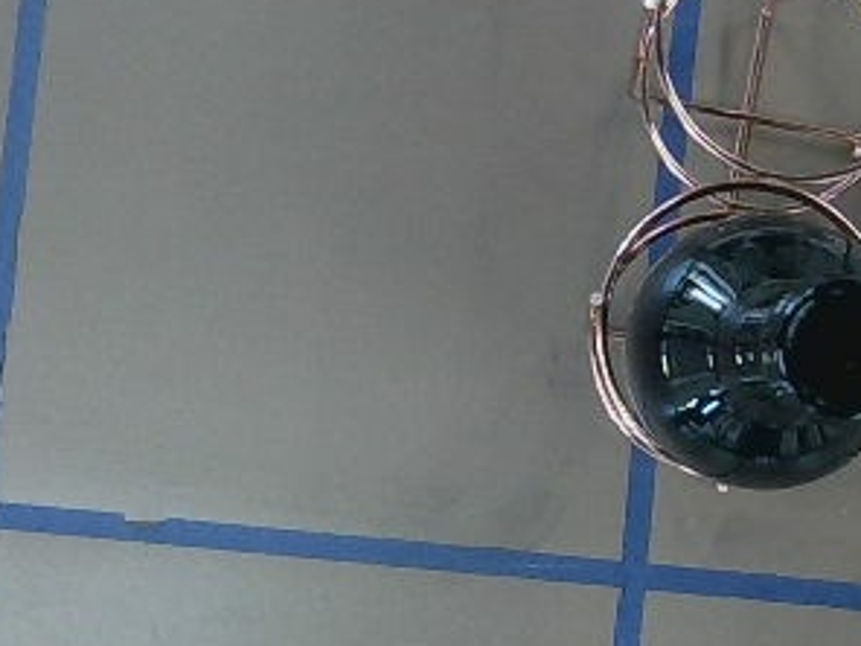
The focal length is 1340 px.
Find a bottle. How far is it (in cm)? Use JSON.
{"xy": [772, 341], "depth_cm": 24.8}
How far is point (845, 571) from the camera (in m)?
0.498
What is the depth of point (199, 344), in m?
0.499
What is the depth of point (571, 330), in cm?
49.9
